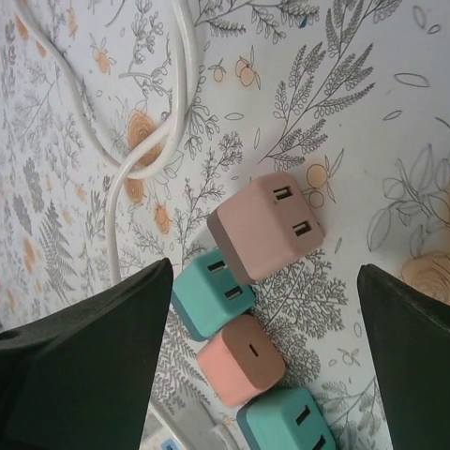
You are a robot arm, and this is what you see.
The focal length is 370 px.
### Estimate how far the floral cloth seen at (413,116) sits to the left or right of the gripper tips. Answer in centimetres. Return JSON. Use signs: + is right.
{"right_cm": 5}

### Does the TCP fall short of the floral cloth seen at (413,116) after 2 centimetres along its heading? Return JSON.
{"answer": true}

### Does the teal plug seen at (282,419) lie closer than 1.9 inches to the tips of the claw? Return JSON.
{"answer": false}

